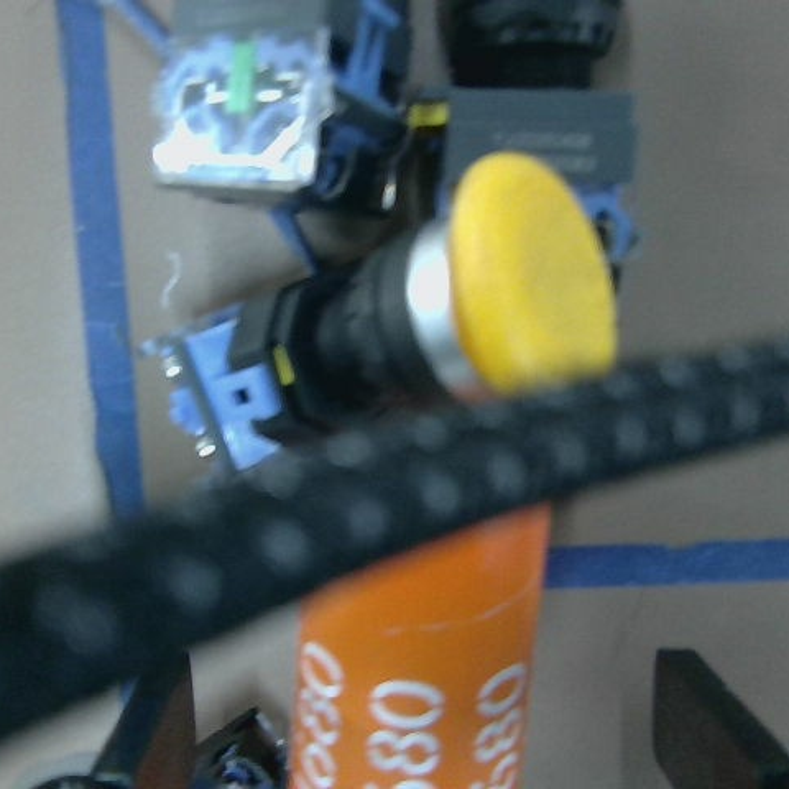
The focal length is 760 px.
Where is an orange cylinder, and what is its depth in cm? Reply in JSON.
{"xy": [416, 641], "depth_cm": 12.6}
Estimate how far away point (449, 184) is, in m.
0.13
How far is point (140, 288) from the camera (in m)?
0.17
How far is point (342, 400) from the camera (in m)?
0.12
